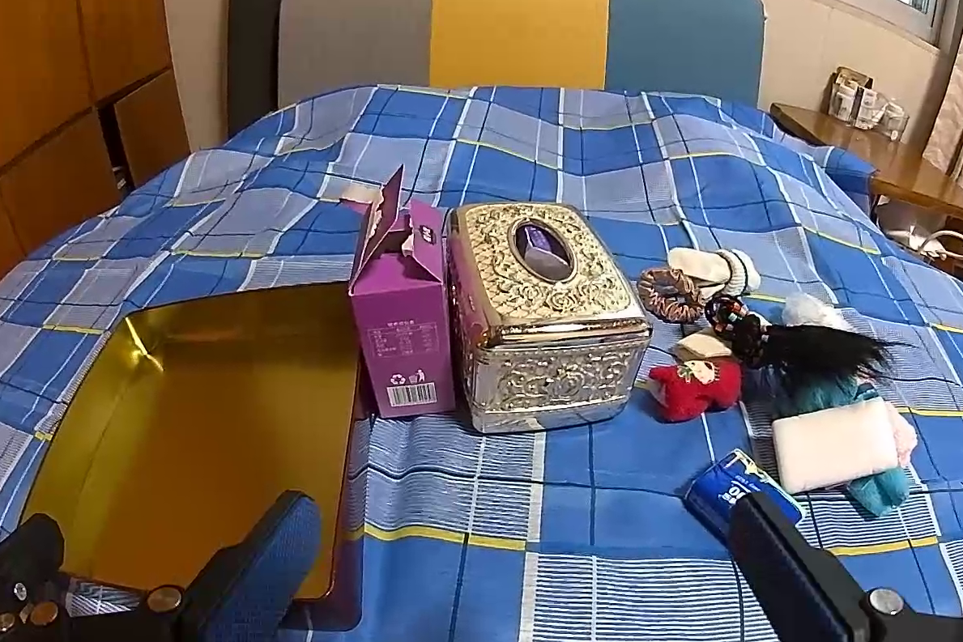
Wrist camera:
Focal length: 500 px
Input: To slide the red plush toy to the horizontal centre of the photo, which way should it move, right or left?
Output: Left
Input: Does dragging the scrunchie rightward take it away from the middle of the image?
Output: Yes
